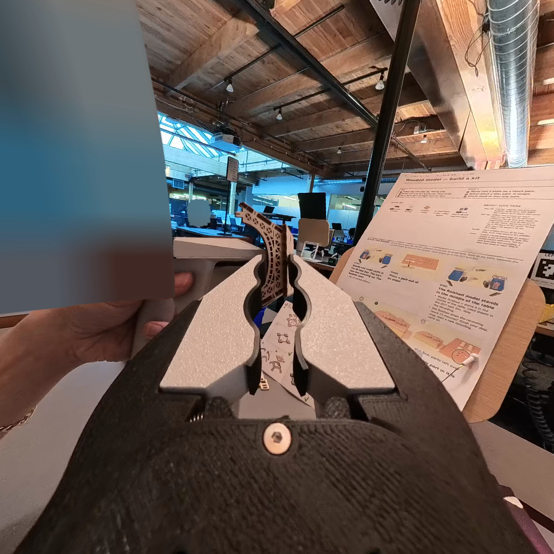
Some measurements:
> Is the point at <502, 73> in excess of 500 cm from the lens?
No.
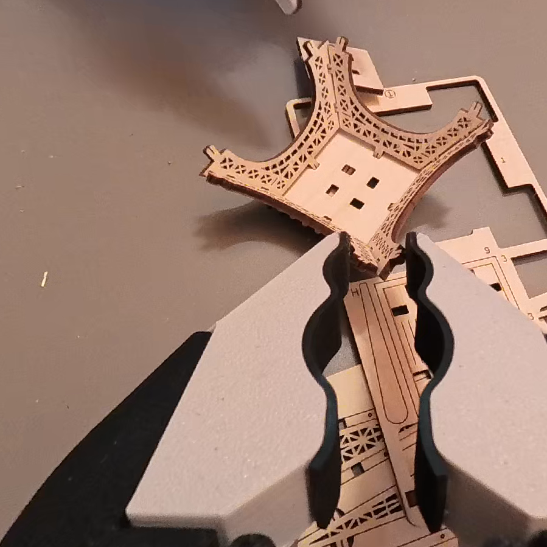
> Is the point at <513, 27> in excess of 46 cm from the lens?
No.
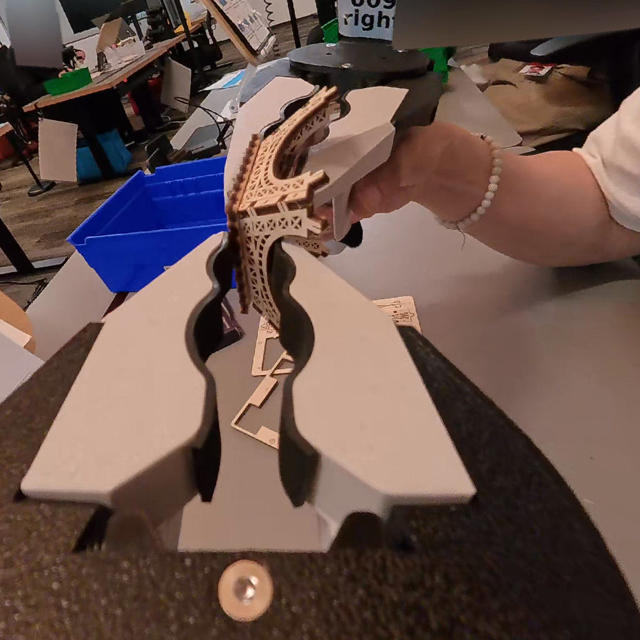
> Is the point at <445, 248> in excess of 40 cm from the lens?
Yes.
